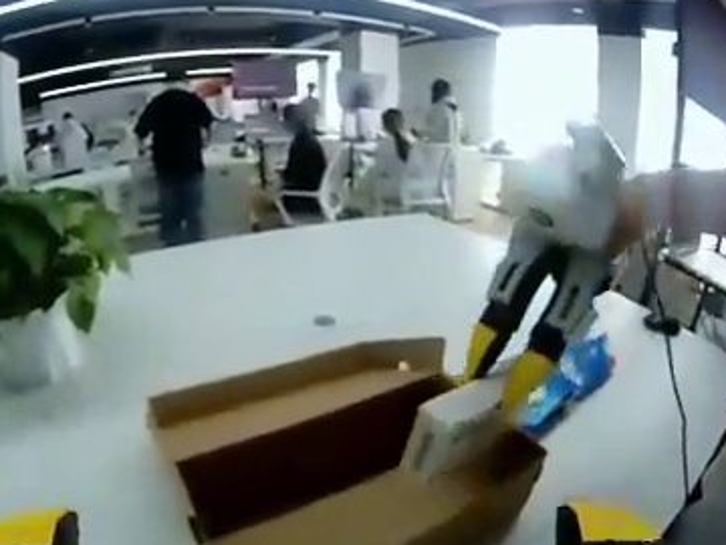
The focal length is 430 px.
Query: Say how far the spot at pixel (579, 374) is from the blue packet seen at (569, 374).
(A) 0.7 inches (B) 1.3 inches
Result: (A) 0.7 inches
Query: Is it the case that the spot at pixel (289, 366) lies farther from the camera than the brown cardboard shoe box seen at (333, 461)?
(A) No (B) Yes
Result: (B) Yes
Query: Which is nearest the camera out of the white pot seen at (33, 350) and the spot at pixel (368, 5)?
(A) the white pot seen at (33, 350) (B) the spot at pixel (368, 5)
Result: (A) the white pot seen at (33, 350)
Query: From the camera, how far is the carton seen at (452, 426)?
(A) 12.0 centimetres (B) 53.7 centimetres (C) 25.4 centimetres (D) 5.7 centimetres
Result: (C) 25.4 centimetres
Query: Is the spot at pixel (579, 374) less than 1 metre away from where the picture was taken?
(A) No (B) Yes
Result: (B) Yes
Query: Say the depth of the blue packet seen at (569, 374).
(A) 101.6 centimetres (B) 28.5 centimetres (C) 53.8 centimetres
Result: (C) 53.8 centimetres
